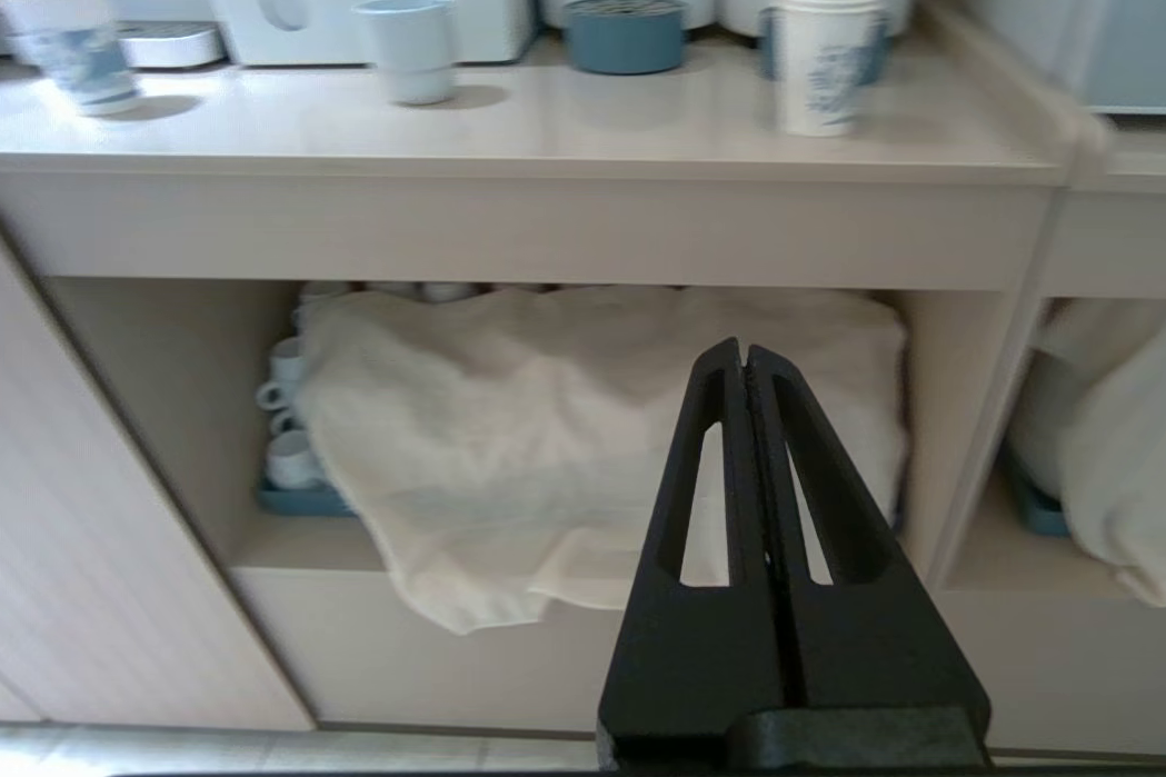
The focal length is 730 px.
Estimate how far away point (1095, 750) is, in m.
1.013
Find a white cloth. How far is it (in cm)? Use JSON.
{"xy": [489, 404], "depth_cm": 81.3}
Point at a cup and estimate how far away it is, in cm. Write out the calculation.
Position in the image: (406, 23)
Edge pixels: (366, 52), (454, 47)
Apparent span = √((454 - 366)² + (52 - 47)²) = 88 px
Actual span ≈ 7.0 cm
Distance from the camera = focal length · actual span / apparent span = 730 · 7.0 / 88 = 58.1 cm
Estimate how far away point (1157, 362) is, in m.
0.724
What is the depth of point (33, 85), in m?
0.667
